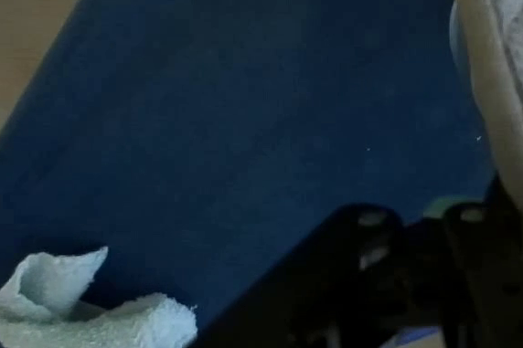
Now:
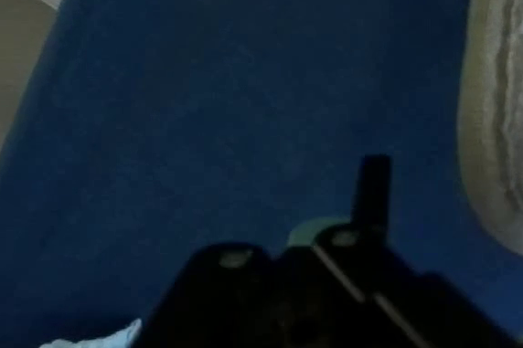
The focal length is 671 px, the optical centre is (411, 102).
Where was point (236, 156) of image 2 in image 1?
[196, 130]
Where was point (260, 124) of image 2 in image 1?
[216, 108]
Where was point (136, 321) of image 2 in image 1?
[104, 246]
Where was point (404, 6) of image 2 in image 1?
[334, 35]
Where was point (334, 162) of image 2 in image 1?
[270, 144]
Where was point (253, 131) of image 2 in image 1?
[211, 112]
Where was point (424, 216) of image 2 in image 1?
[335, 195]
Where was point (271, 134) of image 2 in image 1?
[224, 117]
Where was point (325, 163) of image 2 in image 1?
[264, 144]
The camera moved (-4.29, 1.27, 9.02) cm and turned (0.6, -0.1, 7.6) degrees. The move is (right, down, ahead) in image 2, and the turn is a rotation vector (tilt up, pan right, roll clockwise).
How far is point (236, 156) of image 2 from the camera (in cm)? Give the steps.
In image 1: (196, 130)
Lens distortion: small
With the camera's turn undone = (196, 130) rotated by (-0.6, 0.1, -7.6) degrees = (203, 165)
Parallax in x = 203 - 236 = -33 px
Pixels from centre = 203 - 411 = -208 px
Depth = (focal length · move right - pixels from centre · move ahead) / parallax = (671 · (-4.29) - (-208) · 9.02) / (-33) = (-2878.59 - (-1876.16)) / (-33) = -1002.43 / (-33) = 30.4 cm
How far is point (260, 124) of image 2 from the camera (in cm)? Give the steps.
In image 1: (216, 108)
Lens distortion: small
With the camera's turn undone = (216, 108) rotated by (-0.6, 0.1, -7.6) degrees = (220, 141)
Parallax in x = 220 - 260 = -40 px
Pixels from centre = 220 - 411 = -191 px
Depth = (focal length · move right - pixels from centre · move ahead) / parallax = (671 · (-4.29) - (-191) · 9.02) / (-40) = (-2878.59 - (-1722.82)) / (-40) = -1155.77 / (-40) = 28.9 cm
